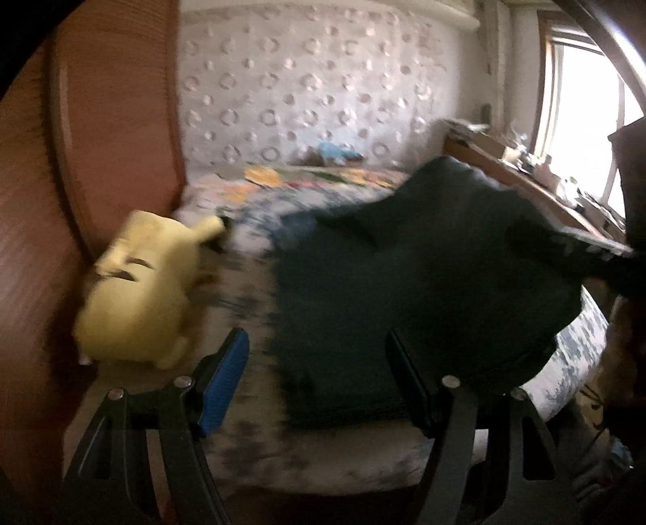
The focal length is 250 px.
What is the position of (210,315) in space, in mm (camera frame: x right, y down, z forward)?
(-106, 44, 233)

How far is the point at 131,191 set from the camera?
62.5cm

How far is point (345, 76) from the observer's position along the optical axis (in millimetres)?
1529

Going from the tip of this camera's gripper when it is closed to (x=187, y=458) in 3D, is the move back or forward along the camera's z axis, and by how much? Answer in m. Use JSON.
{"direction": "back", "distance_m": 0.088}

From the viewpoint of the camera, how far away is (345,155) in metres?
1.864

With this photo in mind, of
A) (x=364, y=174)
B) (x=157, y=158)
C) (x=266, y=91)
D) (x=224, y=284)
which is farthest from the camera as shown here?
(x=266, y=91)

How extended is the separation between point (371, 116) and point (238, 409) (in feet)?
7.221

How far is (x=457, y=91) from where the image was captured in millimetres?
1579

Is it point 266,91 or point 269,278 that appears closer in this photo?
point 269,278

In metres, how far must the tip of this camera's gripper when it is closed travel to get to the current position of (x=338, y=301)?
0.105

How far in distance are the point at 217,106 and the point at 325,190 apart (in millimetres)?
1764

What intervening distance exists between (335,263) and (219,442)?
20.9 centimetres

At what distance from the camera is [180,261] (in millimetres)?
486

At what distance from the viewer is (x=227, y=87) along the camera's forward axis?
1460mm

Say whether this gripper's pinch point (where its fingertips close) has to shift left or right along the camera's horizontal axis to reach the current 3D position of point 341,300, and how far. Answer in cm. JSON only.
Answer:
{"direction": "right", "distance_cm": 2.4}

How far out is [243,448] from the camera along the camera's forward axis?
0.459 ft

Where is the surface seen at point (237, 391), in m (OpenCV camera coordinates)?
(-0.064, 0.096, 0.176)

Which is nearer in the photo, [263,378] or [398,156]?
[263,378]

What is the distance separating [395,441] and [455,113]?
258.4 centimetres

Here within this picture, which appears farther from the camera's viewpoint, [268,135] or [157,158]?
[268,135]

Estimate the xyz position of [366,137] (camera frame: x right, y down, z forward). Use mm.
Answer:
(426, -1146, 1894)

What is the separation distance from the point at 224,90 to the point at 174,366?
77.86 inches

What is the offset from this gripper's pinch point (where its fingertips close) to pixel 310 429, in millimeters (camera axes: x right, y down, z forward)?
(-4, 81, 27)

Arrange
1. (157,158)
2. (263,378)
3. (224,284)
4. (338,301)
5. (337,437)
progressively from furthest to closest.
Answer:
(157,158), (224,284), (338,301), (263,378), (337,437)

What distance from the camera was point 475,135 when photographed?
1543 millimetres

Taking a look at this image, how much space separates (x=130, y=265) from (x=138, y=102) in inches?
26.25

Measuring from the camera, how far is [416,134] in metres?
1.857
